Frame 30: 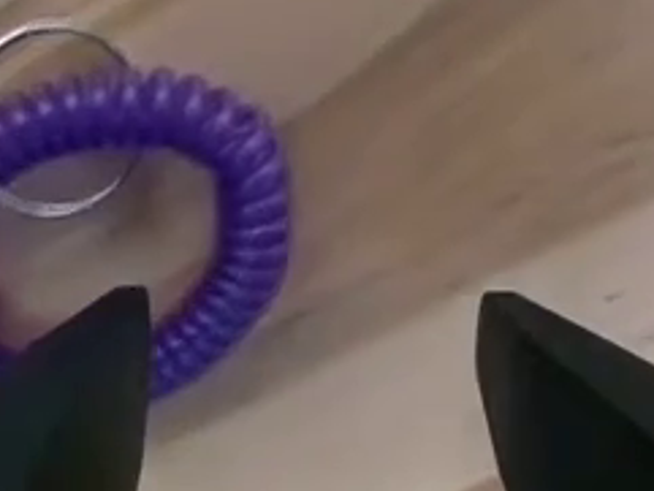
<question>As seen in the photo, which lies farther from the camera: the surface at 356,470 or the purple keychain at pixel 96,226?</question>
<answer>the surface at 356,470</answer>
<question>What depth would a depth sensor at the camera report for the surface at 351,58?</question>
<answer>around 11.7 cm</answer>
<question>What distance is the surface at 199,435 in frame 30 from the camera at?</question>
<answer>around 13.9 cm</answer>
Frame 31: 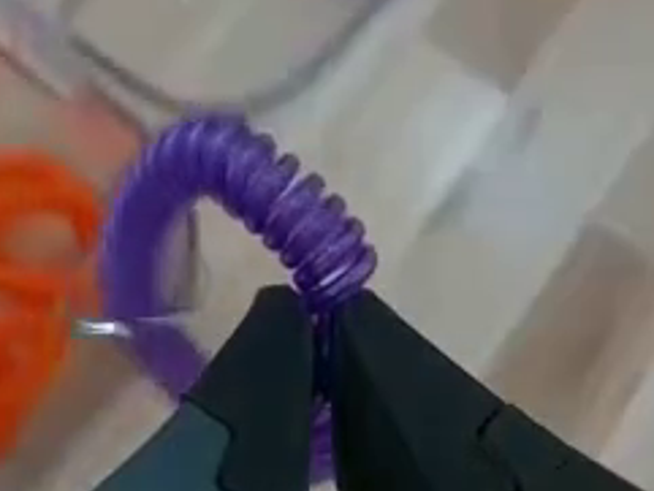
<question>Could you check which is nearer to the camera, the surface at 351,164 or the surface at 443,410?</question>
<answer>the surface at 443,410</answer>
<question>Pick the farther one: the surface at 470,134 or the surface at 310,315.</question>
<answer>the surface at 470,134</answer>
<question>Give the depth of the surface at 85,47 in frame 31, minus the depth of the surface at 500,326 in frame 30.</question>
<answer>19.2 cm</answer>
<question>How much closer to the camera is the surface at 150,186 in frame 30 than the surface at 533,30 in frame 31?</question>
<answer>19.5 cm</answer>
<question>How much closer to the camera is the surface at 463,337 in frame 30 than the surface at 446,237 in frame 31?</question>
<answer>16.7 cm</answer>
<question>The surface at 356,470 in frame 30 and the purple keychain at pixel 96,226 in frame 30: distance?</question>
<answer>around 5.8 cm</answer>
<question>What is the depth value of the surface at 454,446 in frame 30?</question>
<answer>around 14.5 cm</answer>
